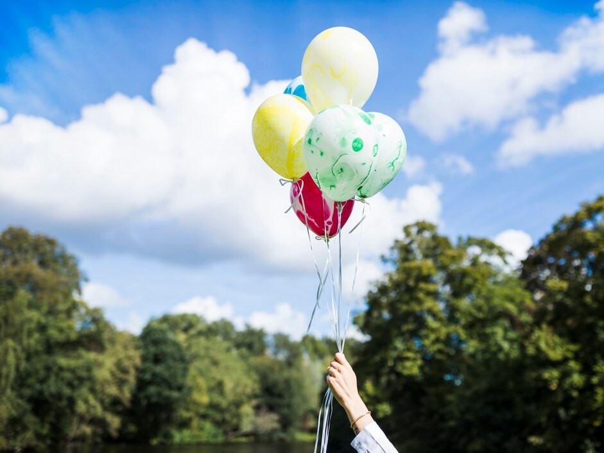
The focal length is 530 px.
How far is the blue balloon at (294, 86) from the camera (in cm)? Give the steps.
Edges: (300, 75), (300, 98)
True size: about 19.2 cm
Apparent size = 98 - 75 = 23 px
Depth = focal length * true size / apparent size = 530 * 19.2 / 23 = 442.4 cm
